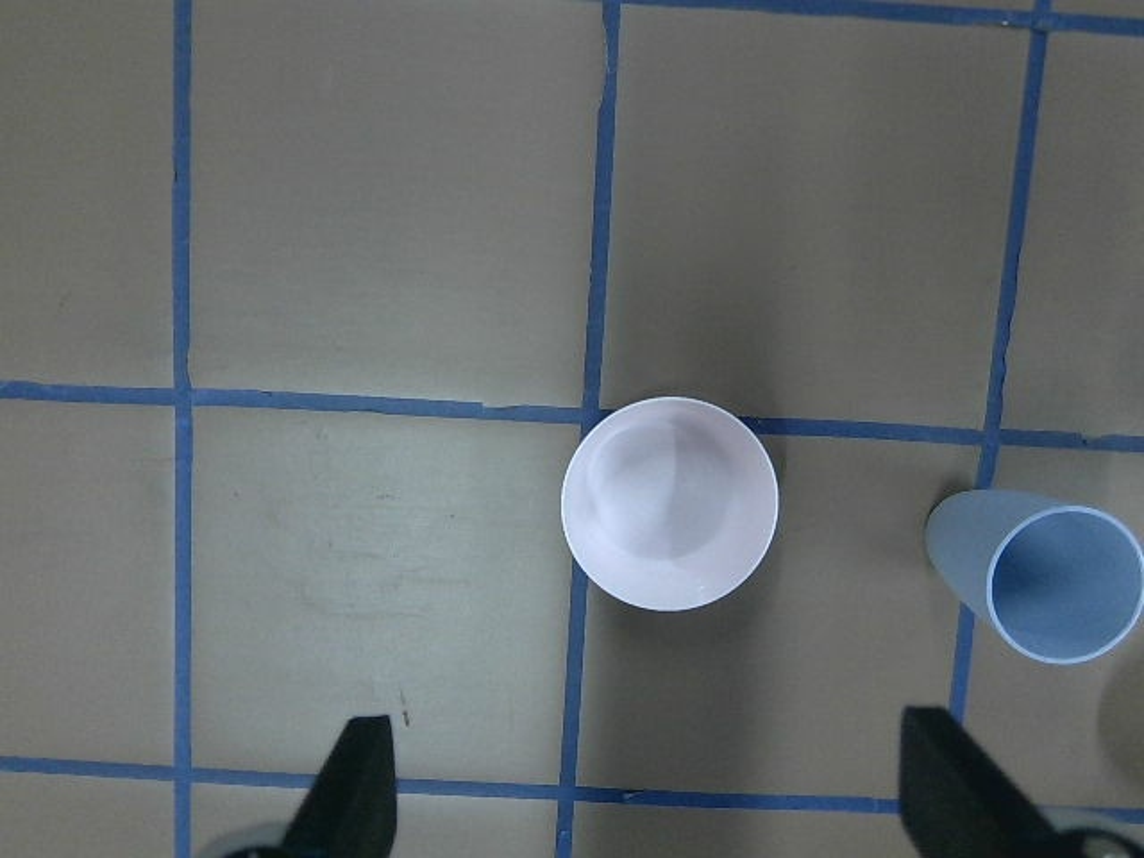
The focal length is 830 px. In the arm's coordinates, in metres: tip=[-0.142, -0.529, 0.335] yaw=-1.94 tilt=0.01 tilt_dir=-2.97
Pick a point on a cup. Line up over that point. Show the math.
Cup: pixel (1043, 567)
Going straight down, the gripper lands at: (595, 464)
Offset right in the image ~ 0.252 m
Offset up in the image ~ -0.056 m
Image right, in the arm's axes = (cos(yaw), sin(yaw)) = (cos(-1.94), sin(-1.94)) = (-0.361, -0.933)
Image up, in the arm's axes = (-sin(yaw), cos(yaw)) = (0.933, -0.361)
Move = offset right * image right + offset up * image up = 0.252 * (-0.361, -0.933) + (-0.056) * (0.933, -0.361) = (-0.143, -0.215) m
Goal = tip + move = (-0.142, -0.529) + (-0.143, -0.215) = (-0.285, -0.744) m
Length of the move = sqrt((-0.143)**2 + (-0.215)**2) = 0.258 m
Lined up to begin with (within 0.02 m)? 0.258 >= 0.02, so no
